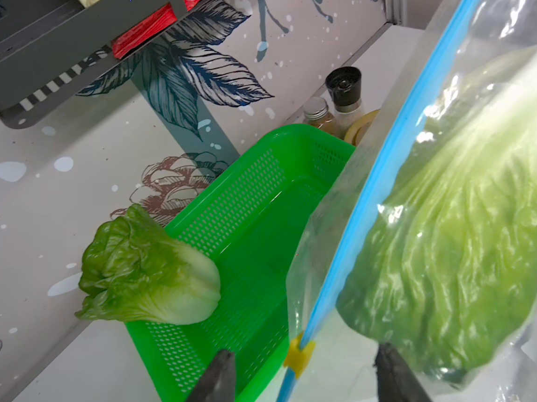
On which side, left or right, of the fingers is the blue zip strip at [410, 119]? Right, no doubt.
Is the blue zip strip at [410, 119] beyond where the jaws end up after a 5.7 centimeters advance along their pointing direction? No.
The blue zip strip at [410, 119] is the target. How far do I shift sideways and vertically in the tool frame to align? The gripper should go 3.8 centimeters right and 5.6 centimeters up.
